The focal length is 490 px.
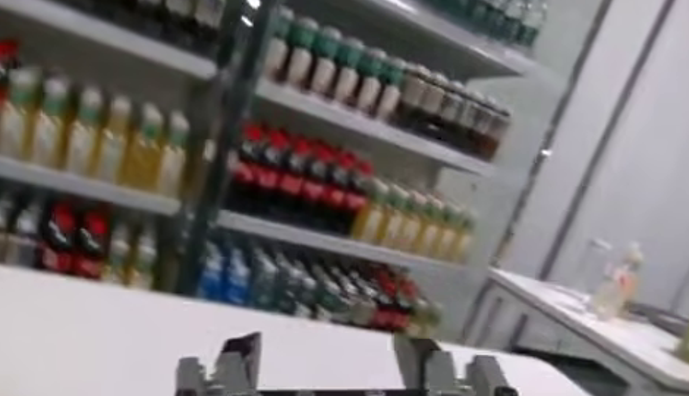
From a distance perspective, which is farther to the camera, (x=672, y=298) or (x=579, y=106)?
(x=672, y=298)

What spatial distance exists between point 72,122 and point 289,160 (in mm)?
554

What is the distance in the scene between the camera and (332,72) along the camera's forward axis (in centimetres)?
135.0

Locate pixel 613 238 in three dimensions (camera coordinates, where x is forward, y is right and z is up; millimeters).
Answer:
(2848, 1506, -232)

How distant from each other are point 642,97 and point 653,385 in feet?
6.74

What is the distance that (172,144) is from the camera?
1202mm

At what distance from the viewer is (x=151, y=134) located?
46.45 inches

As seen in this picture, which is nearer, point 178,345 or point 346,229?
point 178,345

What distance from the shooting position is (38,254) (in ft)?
3.66

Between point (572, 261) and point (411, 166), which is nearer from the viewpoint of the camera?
point (411, 166)

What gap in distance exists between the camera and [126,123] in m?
1.15

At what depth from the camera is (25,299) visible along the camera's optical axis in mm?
425

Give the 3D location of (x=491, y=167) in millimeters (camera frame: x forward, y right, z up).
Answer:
(1652, 480, 96)

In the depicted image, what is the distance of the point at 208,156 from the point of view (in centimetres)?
113.3

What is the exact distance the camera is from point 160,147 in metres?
1.19

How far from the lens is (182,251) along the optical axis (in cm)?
116.1

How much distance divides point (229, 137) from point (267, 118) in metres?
0.44

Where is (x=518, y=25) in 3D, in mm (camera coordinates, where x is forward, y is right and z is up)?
(1610, 541, 539)

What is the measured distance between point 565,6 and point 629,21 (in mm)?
1123

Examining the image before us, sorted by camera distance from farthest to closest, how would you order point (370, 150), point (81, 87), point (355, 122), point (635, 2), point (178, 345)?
1. point (635, 2)
2. point (370, 150)
3. point (355, 122)
4. point (81, 87)
5. point (178, 345)

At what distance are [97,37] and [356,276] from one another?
1034 millimetres

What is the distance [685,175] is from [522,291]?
214.4 centimetres

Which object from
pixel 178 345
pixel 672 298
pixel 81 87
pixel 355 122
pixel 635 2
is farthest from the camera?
pixel 672 298
